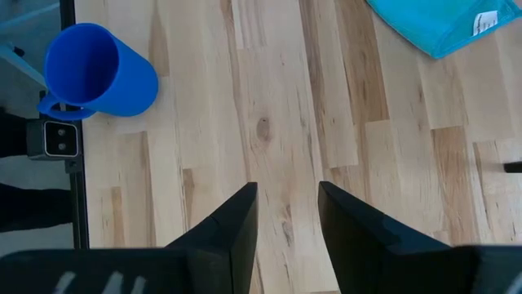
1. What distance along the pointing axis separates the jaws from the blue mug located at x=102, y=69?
25.1 cm
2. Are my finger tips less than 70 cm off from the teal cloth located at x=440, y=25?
yes
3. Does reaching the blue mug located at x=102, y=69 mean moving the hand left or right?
left
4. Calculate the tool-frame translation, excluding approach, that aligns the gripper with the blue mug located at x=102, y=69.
21.9 cm to the left, then 3.2 cm up
